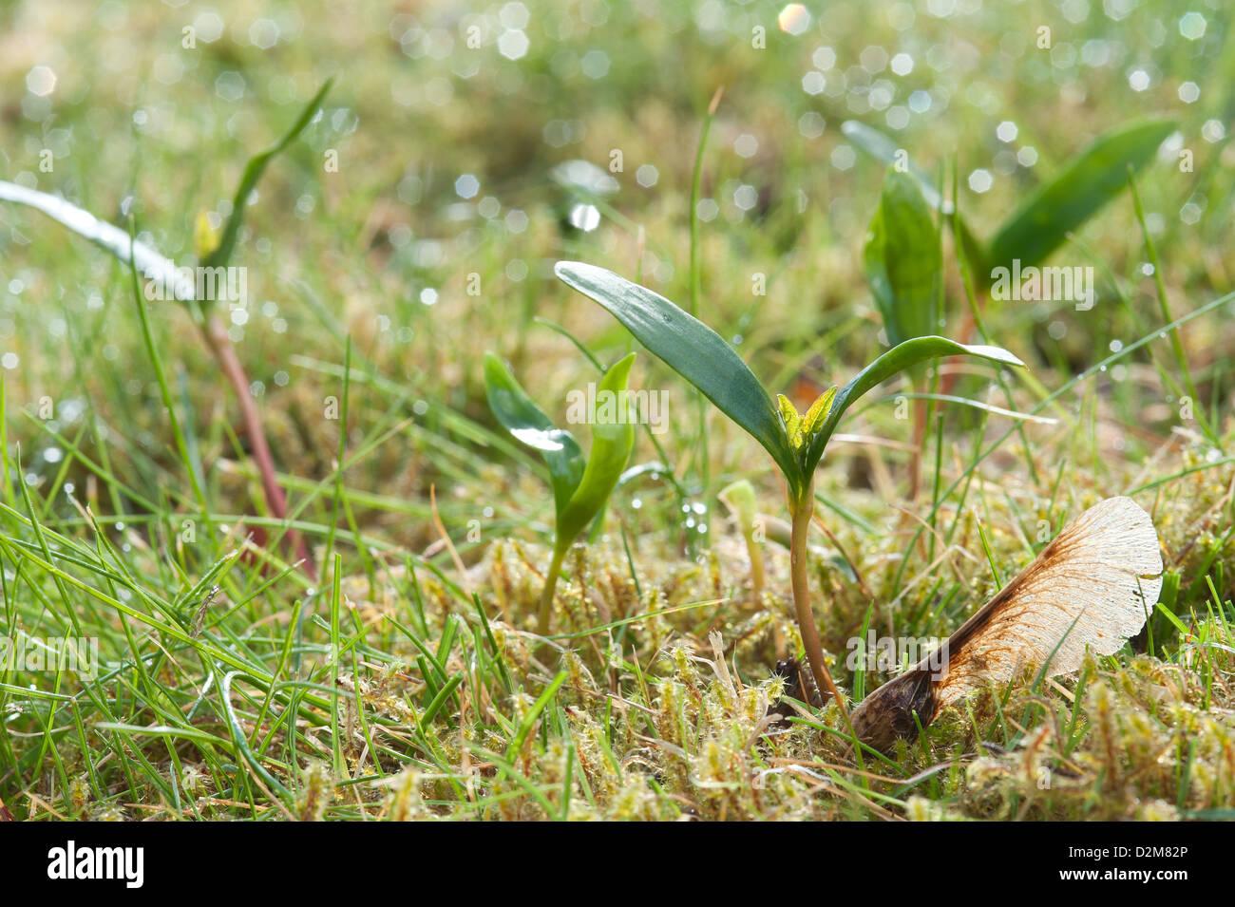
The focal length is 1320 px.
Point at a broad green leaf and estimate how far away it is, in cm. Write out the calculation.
Position in the image: (690, 353)
Opposite edges: (559, 262), (801, 474)
Apparent size = √((801 - 559)² + (474 - 262)²) = 322 px
Actual size ≈ 3.3 cm
Distance from the camera = focal length × actual size / apparent size = 1320 × 3.3 / 322 = 13.5 cm
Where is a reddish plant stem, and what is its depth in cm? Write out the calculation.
Position in the image: (255, 433)
Opposite edges: (210, 314), (312, 579)
Apparent size = √((312 - 210)² + (579 - 314)²) = 284 px
Actual size ≈ 4.1 cm
Distance from the camera = focal length × actual size / apparent size = 1320 × 4.1 / 284 = 19.1 cm
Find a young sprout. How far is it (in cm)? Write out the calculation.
Position in the image: (757, 406)
Opposite edges: (579, 262), (846, 721)
Apparent size = √((846 - 579)² + (721 - 262)²) = 531 px
Actual size ≈ 5.5 cm
Distance from the camera = focal length × actual size / apparent size = 1320 × 5.5 / 531 = 13.7 cm
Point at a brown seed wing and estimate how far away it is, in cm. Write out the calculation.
Position in the image: (1063, 601)
Opposite edges: (938, 697), (1155, 532)
Apparent size = √((1155 - 938)² + (697 - 532)²) = 273 px
Actual size ≈ 2.9 cm
Distance from the camera = focal length × actual size / apparent size = 1320 × 2.9 / 273 = 14.0 cm
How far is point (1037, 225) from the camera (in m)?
0.18
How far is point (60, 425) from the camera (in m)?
0.22
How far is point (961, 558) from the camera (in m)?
0.17
